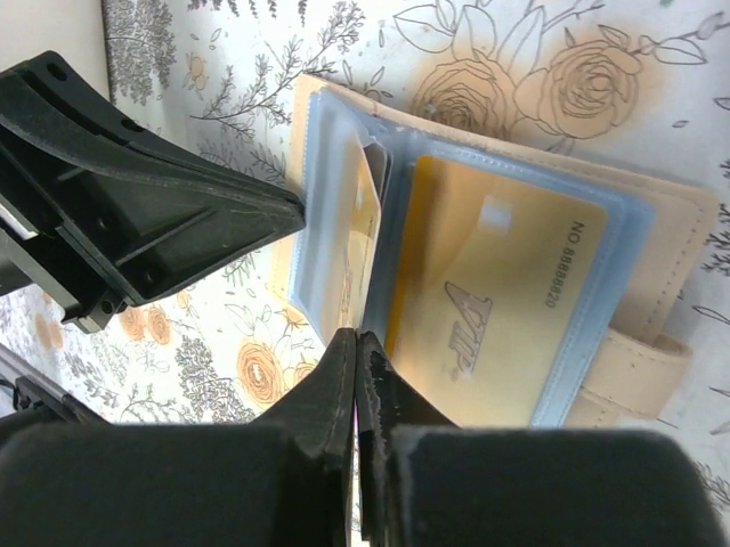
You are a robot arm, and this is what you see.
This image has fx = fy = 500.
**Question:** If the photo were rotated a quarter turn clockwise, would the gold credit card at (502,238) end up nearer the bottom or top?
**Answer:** Bottom

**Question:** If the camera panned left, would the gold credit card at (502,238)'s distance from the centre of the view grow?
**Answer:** Yes

